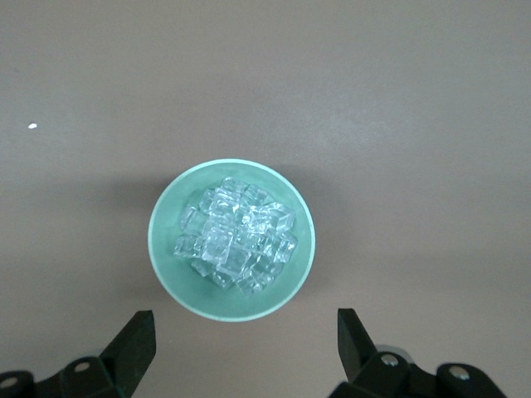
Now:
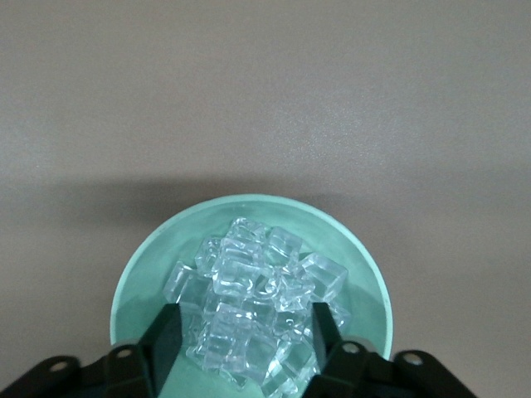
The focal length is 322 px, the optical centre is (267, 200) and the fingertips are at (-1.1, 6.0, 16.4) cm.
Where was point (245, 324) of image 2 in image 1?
[228, 241]
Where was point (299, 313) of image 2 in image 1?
[261, 235]
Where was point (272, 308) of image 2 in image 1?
[245, 232]
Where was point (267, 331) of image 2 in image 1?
[241, 245]
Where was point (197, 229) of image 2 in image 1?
[200, 183]
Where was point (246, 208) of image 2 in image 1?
[232, 170]
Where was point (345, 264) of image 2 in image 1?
[294, 209]
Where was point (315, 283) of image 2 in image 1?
[272, 217]
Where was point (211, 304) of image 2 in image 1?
[207, 228]
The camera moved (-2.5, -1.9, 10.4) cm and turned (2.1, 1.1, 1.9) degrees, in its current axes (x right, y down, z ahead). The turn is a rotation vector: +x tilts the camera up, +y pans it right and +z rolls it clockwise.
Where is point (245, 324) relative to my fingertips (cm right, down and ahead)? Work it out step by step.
Match in image 1: (228, 241)
Lens distortion: small
Corrected for the turn = (228, 241) rotated by (-2.1, -1.1, -1.9) degrees = (223, 255)
Parallax in y = 255 - 324 = -69 px
Pixels from centre = 255 - 200 = 55 px
Depth = (focal length * move down - pixels from centre * move ahead) / parallax = (322 * (-1.9) - 55 * 10.4) / (-69) = (-611.8 - 572) / (-69) = -1183.8 / (-69) = 17.2 cm
Right of the camera = (x - centre x) * depth / focal length = (245 - 267) * 17.2 / 322 = -1.2 cm
Down from the camera = (y - centre y) * depth / focal length = (324 - 200) * 17.2 / 322 = 6.6 cm
From the fingertips = (right, down, depth) - fingertips = (-1.2, 6.6, 17.2) - (-1.1, 6.0, 16.4) = (-0.1, 0.6, 0.8) cm
Between the fingers? maybe
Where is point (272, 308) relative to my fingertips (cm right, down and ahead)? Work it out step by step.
Match in image 1: (245, 232)
Lens distortion: small
Corrected for the turn = (245, 232) rotated by (-2.1, -1.1, -1.9) degrees = (240, 245)
Parallax in y = 245 - 308 = -63 px
Pixels from centre = 245 - 200 = 45 px
Depth = (focal length * move down - pixels from centre * move ahead) / parallax = (322 * (-1.9) - 45 * 10.4) / (-63) = (-611.8 - 468) / (-63) = -1079.8 / (-63) = 17.1 cm
Right of the camera = (x - centre x) * depth / focal length = (272 - 267) * 17.1 / 322 = 0.3 cm
Down from the camera = (y - centre y) * depth / focal length = (308 - 200) * 17.1 / 322 = 5.7 cm
From the fingertips = (right, down, depth) - fingertips = (0.3, 5.7, 17.1) - (-1.1, 6.0, 16.4) = (1.4, -0.3, 0.7) cm
Between the fingers? maybe
